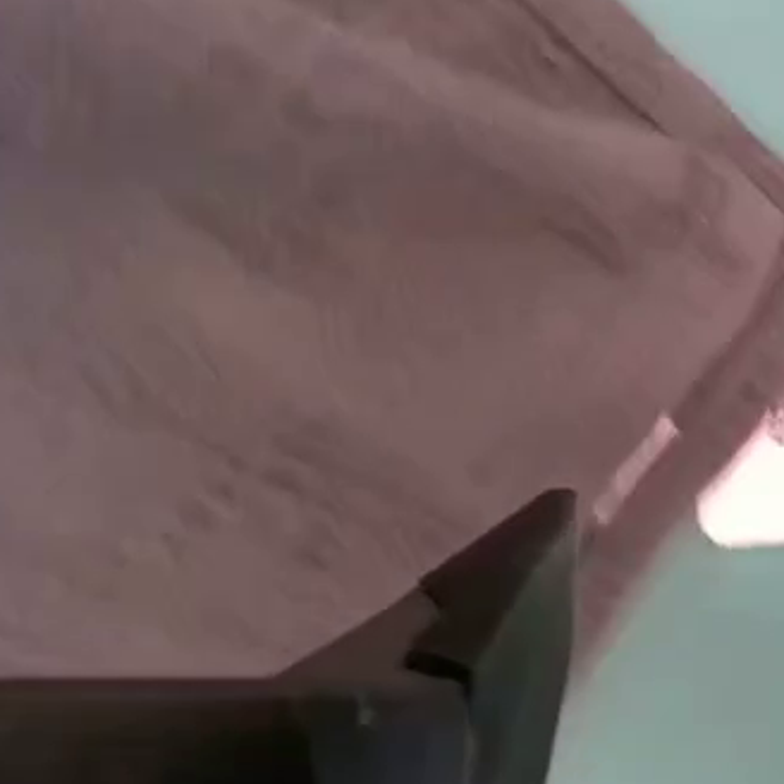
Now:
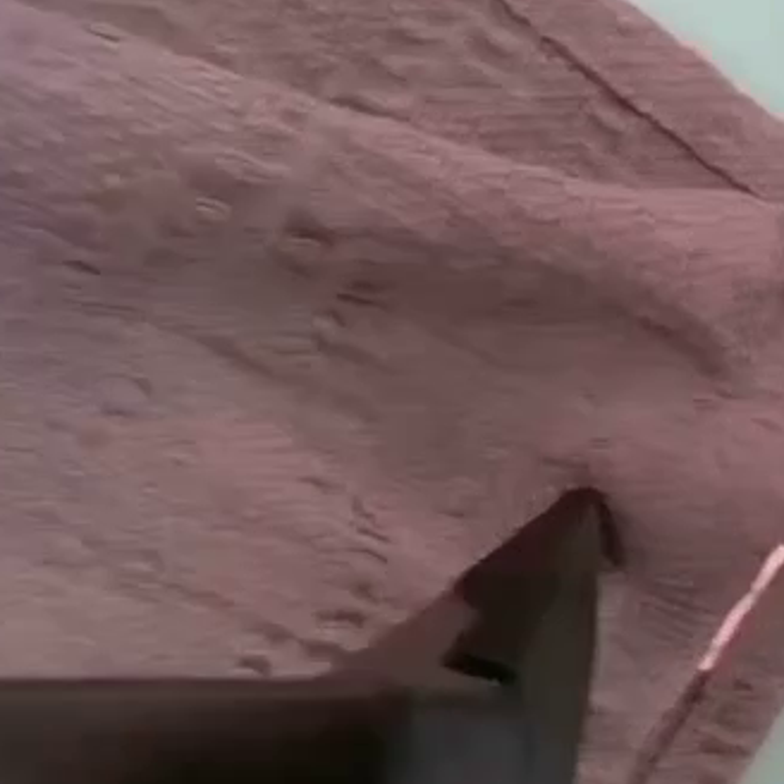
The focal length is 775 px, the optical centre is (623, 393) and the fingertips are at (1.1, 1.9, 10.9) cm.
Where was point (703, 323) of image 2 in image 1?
[615, 233]
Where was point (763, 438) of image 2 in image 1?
[657, 328]
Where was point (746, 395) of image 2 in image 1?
[645, 294]
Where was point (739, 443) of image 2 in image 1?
[637, 331]
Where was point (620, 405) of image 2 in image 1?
[541, 293]
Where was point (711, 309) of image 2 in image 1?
[622, 221]
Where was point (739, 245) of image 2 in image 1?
[650, 169]
